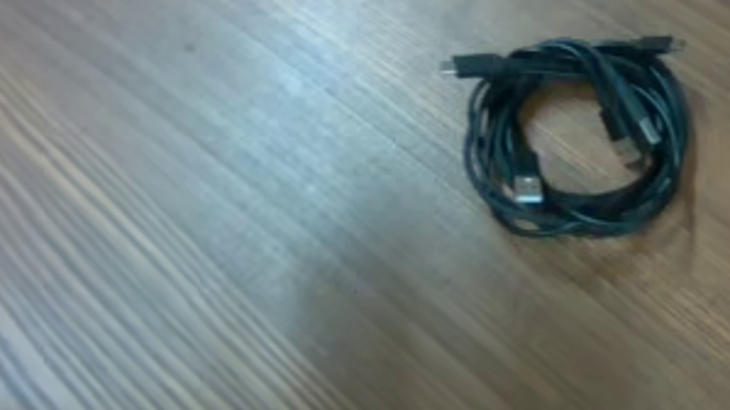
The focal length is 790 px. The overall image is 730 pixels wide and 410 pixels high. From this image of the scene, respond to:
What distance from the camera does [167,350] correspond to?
41.0 cm

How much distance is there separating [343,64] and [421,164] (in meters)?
0.07

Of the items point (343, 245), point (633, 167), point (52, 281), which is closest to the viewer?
point (633, 167)

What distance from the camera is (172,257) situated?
42.7cm

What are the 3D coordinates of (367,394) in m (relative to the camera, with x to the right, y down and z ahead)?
(0.002, 0.089, 0.375)

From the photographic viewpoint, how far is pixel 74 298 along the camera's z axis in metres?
0.43

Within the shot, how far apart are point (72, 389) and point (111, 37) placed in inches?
7.83

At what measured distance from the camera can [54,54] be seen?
49.3cm

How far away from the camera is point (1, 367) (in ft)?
1.41

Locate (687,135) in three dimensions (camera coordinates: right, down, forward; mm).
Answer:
(157, -35, 369)

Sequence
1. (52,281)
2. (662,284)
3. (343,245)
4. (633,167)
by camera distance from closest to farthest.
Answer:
(662,284) → (633,167) → (343,245) → (52,281)

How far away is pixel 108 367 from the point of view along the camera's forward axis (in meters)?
0.41

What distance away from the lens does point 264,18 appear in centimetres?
46.6

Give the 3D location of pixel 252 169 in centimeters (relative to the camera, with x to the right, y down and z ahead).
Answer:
(-5.6, -1.8, 43.3)

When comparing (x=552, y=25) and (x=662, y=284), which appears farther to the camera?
(x=552, y=25)

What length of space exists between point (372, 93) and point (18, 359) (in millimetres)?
225

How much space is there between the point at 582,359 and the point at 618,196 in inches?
3.13

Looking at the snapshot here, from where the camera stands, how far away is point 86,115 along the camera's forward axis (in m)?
0.47

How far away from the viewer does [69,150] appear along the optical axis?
46.7 centimetres

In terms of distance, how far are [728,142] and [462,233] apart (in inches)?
5.48

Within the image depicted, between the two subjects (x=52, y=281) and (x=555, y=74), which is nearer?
(x=555, y=74)

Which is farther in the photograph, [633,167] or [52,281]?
[52,281]

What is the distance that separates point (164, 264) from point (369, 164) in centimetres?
11.6
